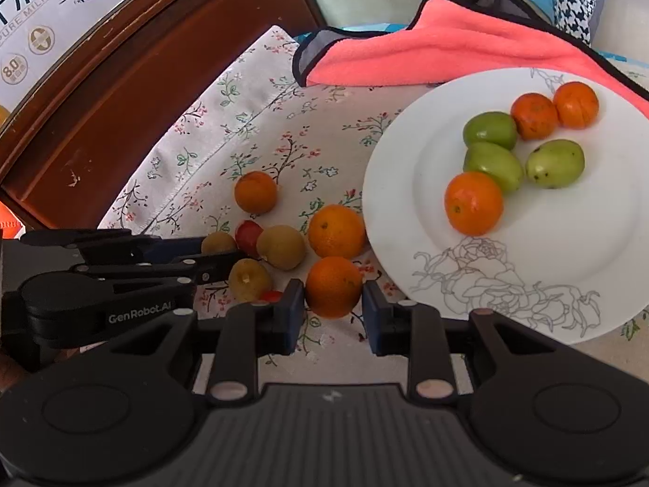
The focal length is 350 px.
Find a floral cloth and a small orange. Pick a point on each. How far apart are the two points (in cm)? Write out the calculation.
Floral cloth: at (313, 138), depth ≈ 28.9 cm
Small orange: at (256, 192), depth ≈ 24.5 cm
Offset across the image ≈ 6.0 cm
Depth offset = 28.9 - 24.5 = 4.4 cm
Distance = sqrt(offset across the image^2 + depth offset^2) = sqrt(6.0^2 + 4.4^2) = 7.4 cm
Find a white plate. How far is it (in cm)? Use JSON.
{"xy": [571, 262], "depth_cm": 14.6}
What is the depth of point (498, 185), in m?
0.171
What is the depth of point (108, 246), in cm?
19.3
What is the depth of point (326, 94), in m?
0.327
